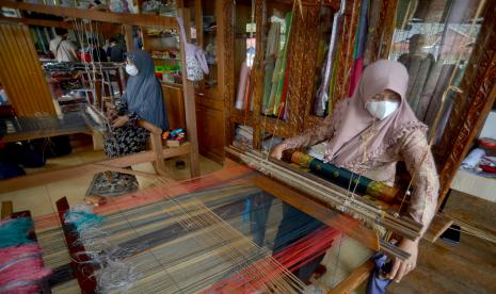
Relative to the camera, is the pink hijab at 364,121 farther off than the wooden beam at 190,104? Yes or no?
no
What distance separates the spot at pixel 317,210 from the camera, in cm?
It's 109.8 centimetres away.
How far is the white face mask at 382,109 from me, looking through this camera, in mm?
About 1285 millimetres.
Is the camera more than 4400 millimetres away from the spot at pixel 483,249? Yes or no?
no
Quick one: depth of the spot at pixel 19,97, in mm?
Roughly 1961 millimetres from the viewpoint.
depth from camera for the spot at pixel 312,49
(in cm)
Maybe 206.4 centimetres.
